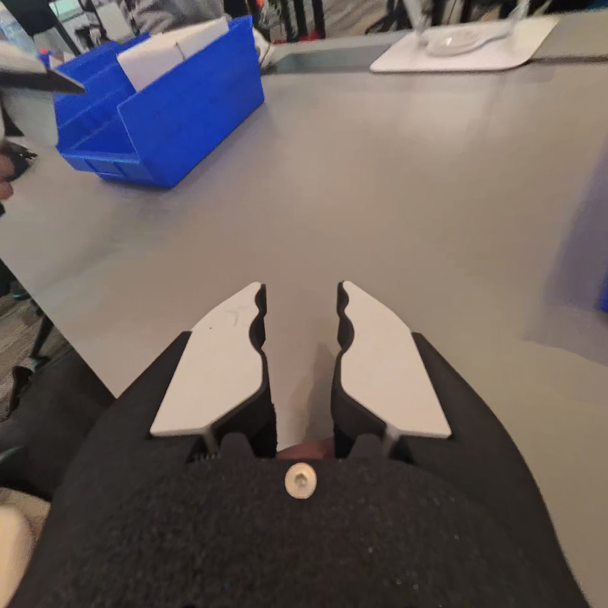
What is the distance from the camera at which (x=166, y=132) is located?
0.330 m

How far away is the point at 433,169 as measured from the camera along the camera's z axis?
263 mm

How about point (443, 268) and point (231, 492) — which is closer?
point (231, 492)

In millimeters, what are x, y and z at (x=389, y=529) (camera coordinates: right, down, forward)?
(15, 38, 43)

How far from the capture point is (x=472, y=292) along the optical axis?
182mm

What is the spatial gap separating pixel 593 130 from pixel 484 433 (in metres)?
0.350

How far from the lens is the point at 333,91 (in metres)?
0.425

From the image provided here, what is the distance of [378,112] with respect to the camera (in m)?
0.352

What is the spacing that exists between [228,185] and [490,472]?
367 millimetres

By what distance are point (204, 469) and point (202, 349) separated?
4.0cm

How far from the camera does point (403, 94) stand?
1.191 ft

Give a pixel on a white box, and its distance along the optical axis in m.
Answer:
[164, 55], 0.360 m

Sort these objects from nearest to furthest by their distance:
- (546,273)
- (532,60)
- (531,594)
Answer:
(531,594), (546,273), (532,60)

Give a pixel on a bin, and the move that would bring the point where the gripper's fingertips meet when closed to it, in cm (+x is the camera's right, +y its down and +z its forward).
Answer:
(171, 111), offset (-17.0, -23.6, 18.4)

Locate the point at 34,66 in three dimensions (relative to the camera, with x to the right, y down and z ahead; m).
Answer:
(-0.193, -0.171, 0.183)

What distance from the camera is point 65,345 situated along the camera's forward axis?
1.183 meters

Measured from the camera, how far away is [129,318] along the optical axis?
0.798 feet

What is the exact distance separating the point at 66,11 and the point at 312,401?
5.110 metres

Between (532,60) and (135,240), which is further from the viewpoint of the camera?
(532,60)
